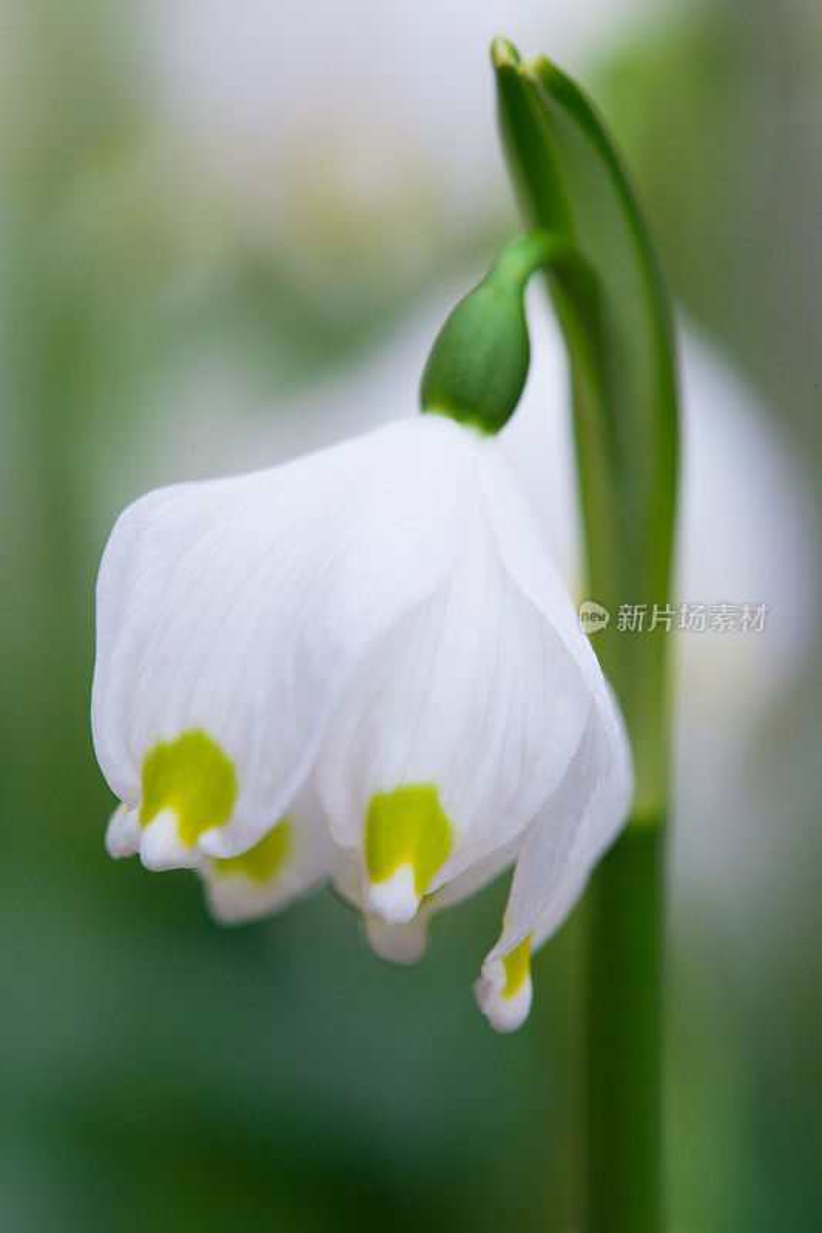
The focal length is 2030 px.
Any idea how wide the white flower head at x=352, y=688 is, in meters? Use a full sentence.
The physical width of the white flower head at x=352, y=688 comes out to 0.026 m.

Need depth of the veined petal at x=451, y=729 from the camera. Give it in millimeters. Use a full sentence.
The range from the camera to the veined petal at x=451, y=729 is 89 mm.

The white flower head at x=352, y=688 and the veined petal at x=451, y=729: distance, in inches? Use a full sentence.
The distance from the white flower head at x=352, y=688 to the veined petal at x=451, y=729 is 0.2 in.

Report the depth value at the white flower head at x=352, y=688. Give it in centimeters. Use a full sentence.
Measured from the camera, the white flower head at x=352, y=688 is 8.9 cm away.

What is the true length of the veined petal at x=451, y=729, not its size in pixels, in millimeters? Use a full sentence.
Judging from the image, the veined petal at x=451, y=729 is about 21 mm long.

